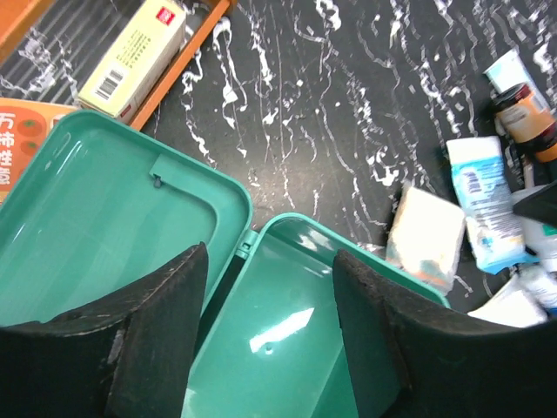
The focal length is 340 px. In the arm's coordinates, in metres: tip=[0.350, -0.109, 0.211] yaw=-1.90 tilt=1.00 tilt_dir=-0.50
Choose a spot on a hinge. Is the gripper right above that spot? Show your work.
Hinge: pixel (250, 237)
Spot straight below the gripper: (239, 252)
Gap right in the image: about 0.007 m
Gap up in the image: about 0.011 m
Image right, in the arm's axes = (cos(yaw), sin(yaw)) = (cos(-1.90), sin(-1.90)) = (-0.323, -0.946)
Image up, in the arm's axes = (-sin(yaw), cos(yaw)) = (0.946, -0.323)
Move = gap right * image right + gap up * image up = 0.007 * (-0.323, -0.946) + 0.011 * (0.946, -0.323) = (0.008, -0.010) m
Target = tip + move = (0.350, -0.109) + (0.008, -0.010) = (0.358, -0.119) m
Length of the move = sqrt(0.008^2 + (-0.010)^2) = 0.013 m
Lined up (within 0.02 m)? 0.013 < 0.02, so yes
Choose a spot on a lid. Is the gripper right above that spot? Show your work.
Lid: pixel (107, 204)
Spot straight below the gripper: (239, 252)
Gap right in the image: about -0.088 m
Gap up in the image: about 0.033 m
Image right, in the arm's axes = (cos(yaw), sin(yaw)) = (cos(-1.90), sin(-1.90)) = (-0.323, -0.946)
Image up, in the arm's axes = (-sin(yaw), cos(yaw)) = (0.946, -0.323)
Move = gap right * image right + gap up * image up = -0.088 * (-0.323, -0.946) + 0.033 * (0.946, -0.323) = (0.060, 0.073) m
Target = tip + move = (0.350, -0.109) + (0.060, 0.073) = (0.410, -0.036) m
Length of the move = sqrt(0.060^2 + 0.073^2) = 0.094 m
Lined up (within 0.02 m)? 0.094 >= 0.02, so no
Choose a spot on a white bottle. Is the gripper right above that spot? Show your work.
White bottle: pixel (540, 235)
Spot straight below the gripper: (239, 252)
Gap right in the image: about 0.367 m
Gap up in the image: about 0.020 m
Image right, in the arm's axes = (cos(yaw), sin(yaw)) = (cos(-1.90), sin(-1.90)) = (-0.323, -0.946)
Image up, in the arm's axes = (-sin(yaw), cos(yaw)) = (0.946, -0.323)
Move = gap right * image right + gap up * image up = 0.367 * (-0.323, -0.946) + 0.020 * (0.946, -0.323) = (-0.100, -0.354) m
Target = tip + move = (0.350, -0.109) + (-0.100, -0.354) = (0.250, -0.463) m
Length of the move = sqrt((-0.100)^2 + (-0.354)^2) = 0.368 m
Lined up (within 0.02 m)? 0.368 >= 0.02, so no
